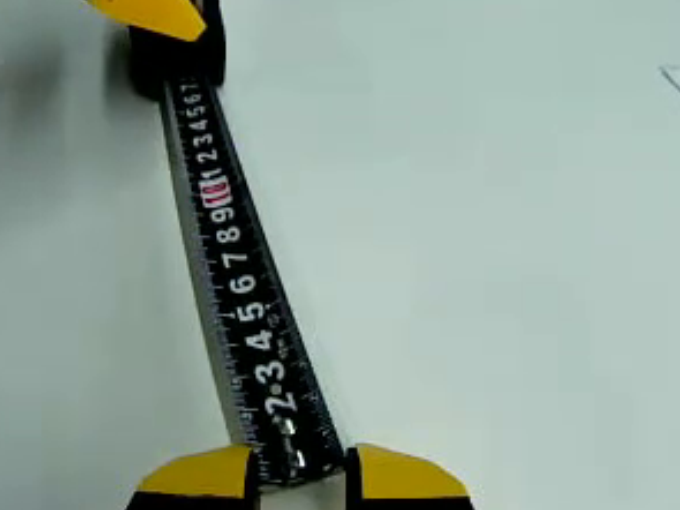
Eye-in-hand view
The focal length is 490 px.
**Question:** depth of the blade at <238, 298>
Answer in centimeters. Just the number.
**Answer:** 14.1

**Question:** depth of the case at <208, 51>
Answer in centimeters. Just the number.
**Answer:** 20.3

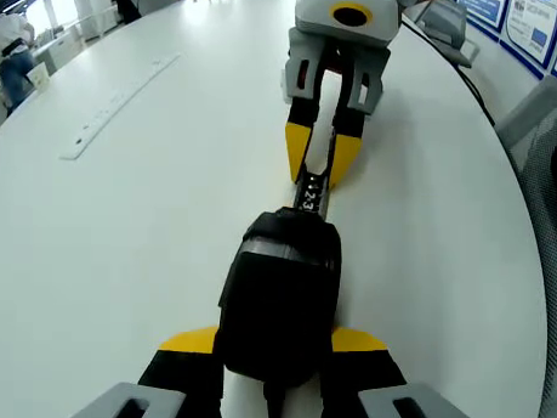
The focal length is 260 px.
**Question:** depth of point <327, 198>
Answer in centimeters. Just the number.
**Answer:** 21.5

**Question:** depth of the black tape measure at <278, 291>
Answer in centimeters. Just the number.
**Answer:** 8.2

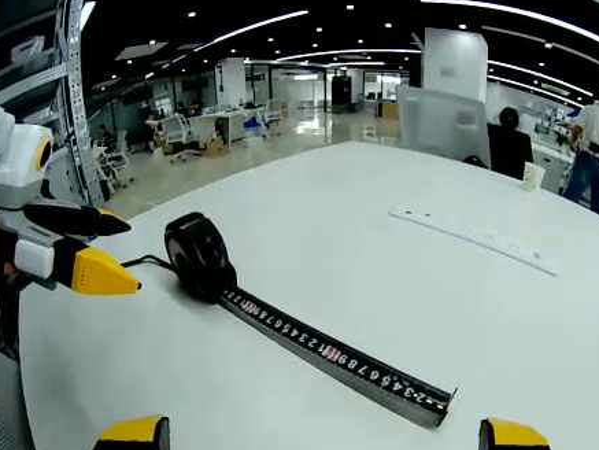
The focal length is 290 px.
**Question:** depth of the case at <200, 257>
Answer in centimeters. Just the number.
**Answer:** 27.8

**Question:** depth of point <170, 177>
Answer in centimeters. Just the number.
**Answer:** 371.8

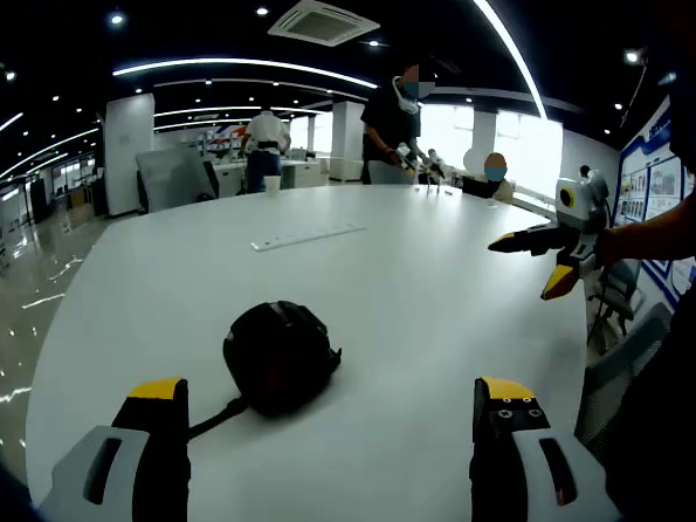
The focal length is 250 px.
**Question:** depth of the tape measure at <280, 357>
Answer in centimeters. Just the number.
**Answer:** 15.9

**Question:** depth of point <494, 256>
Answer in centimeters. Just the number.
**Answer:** 56.0

